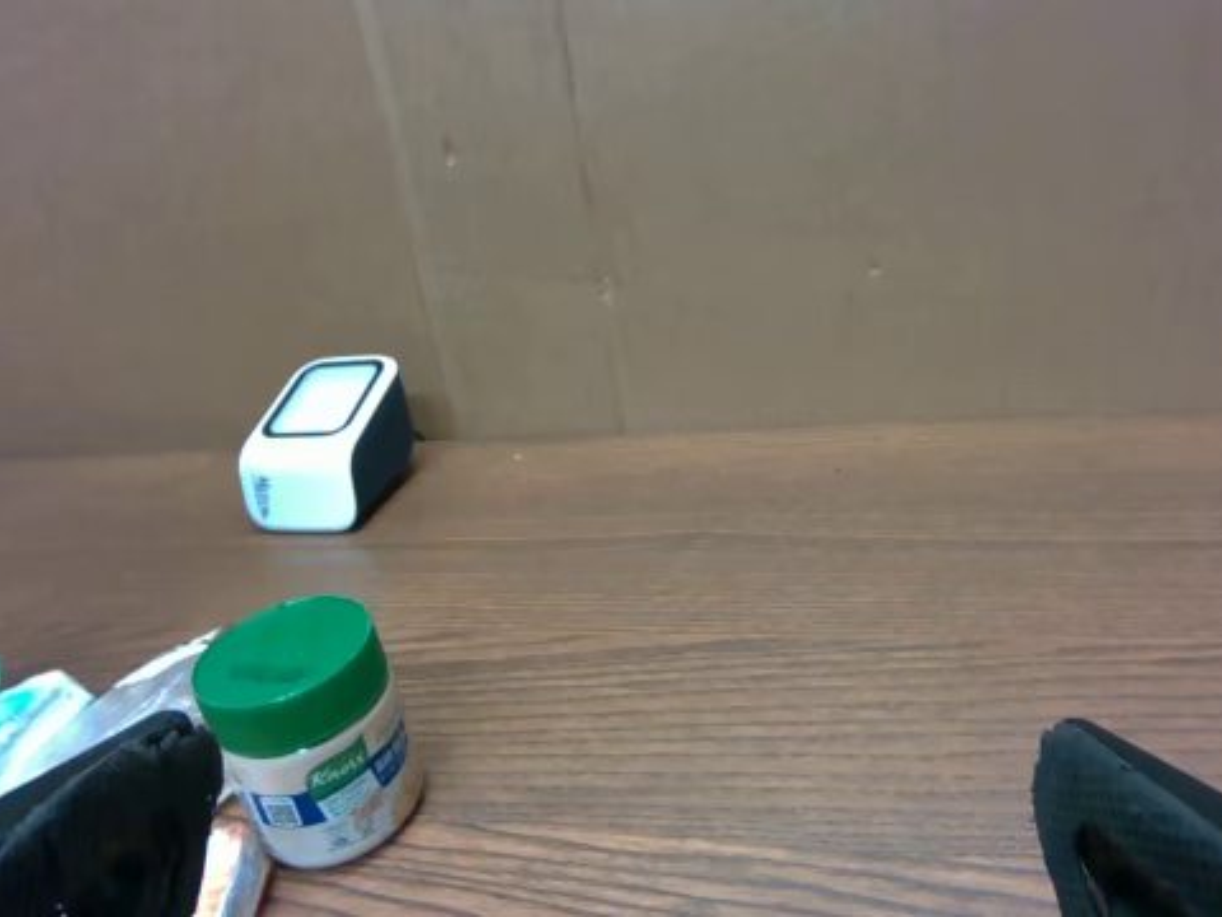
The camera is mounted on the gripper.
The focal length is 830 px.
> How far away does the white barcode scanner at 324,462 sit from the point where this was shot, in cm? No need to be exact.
approximately 56cm
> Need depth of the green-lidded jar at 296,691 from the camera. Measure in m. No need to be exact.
approximately 0.28m
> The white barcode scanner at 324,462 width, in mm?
approximately 115mm
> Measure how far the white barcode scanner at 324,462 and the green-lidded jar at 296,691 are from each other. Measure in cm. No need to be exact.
approximately 30cm
